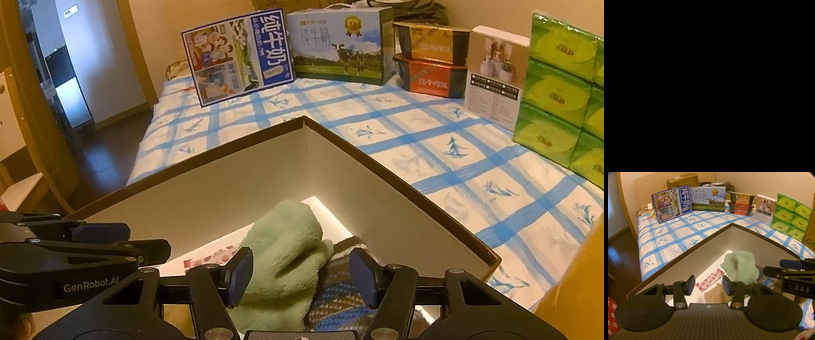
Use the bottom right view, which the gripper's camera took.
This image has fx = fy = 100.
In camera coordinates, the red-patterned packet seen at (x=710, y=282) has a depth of 10.8 inches.
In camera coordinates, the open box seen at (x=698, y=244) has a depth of 8.7 inches.
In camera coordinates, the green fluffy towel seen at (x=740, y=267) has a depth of 8.6 inches.
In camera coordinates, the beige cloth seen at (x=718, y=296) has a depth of 8.0 inches.
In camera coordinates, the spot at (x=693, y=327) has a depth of 1.6 inches.
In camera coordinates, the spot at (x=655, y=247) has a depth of 16.0 inches.
